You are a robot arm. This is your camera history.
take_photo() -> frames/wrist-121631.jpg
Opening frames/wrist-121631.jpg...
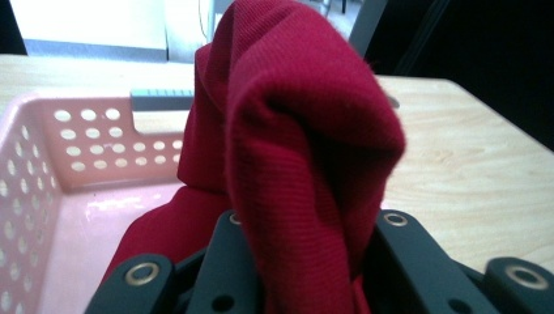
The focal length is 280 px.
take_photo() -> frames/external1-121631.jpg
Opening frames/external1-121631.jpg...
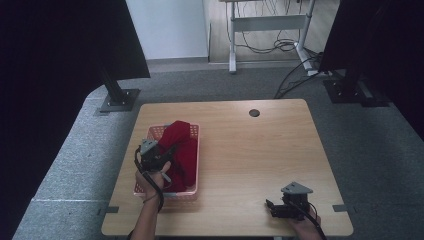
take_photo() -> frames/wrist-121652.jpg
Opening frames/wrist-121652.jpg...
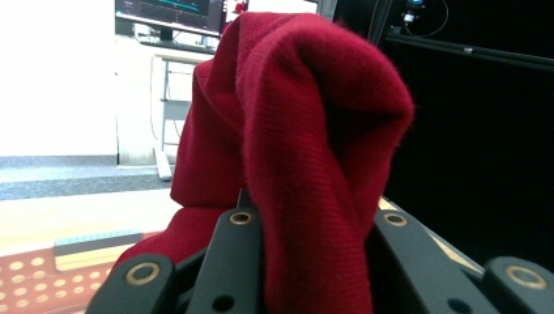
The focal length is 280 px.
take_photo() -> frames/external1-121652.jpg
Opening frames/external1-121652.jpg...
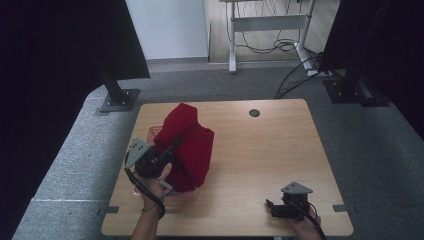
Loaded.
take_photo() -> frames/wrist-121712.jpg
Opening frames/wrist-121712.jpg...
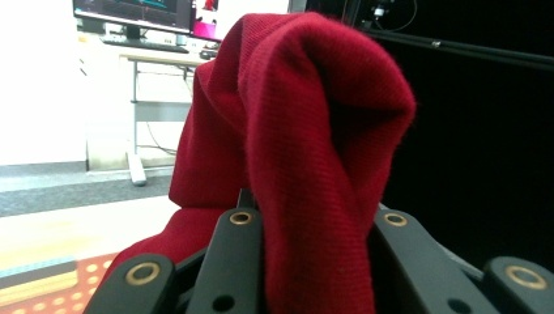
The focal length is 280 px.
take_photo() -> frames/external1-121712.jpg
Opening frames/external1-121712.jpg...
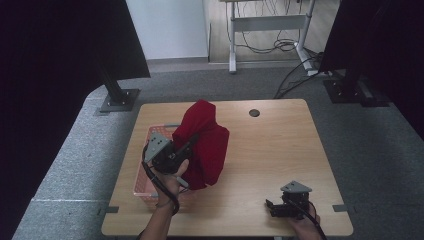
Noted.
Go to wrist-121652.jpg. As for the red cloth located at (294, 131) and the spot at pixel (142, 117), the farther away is the spot at pixel (142, 117).
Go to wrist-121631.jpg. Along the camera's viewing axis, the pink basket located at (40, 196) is 18.5 centimetres out.
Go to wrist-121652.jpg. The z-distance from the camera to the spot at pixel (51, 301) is 29.3 centimetres.
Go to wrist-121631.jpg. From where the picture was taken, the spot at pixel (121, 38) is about 159.6 centimetres away.
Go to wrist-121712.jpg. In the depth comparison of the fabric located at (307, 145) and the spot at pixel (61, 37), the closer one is the fabric located at (307, 145).
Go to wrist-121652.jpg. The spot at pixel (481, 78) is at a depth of 111.0 centimetres.
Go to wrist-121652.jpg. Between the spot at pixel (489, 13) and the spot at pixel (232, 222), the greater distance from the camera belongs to the spot at pixel (489, 13).
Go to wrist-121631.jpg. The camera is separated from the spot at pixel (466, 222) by 30.6 centimetres.
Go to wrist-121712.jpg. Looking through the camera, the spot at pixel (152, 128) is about 212.7 centimetres away.
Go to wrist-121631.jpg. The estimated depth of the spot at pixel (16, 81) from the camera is 31.6 centimetres.
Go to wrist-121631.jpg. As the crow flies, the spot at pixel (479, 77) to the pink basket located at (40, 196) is 153.3 centimetres.
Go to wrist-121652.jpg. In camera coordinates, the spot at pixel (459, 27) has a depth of 118.0 centimetres.
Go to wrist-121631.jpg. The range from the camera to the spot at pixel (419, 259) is 6.2 centimetres.
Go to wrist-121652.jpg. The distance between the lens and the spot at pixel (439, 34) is 124.9 centimetres.
